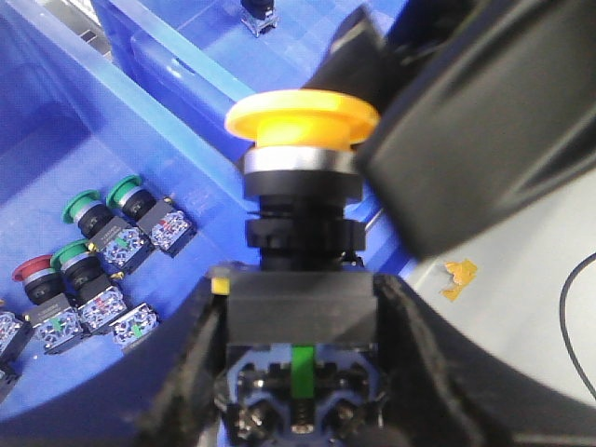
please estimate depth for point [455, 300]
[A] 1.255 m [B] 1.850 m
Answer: [A]
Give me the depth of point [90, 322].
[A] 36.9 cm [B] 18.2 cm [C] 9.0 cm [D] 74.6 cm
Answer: [A]
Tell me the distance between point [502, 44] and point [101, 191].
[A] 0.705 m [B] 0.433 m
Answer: [B]
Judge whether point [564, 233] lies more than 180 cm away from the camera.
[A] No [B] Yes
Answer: [A]
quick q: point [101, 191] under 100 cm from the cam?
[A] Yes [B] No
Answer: [A]
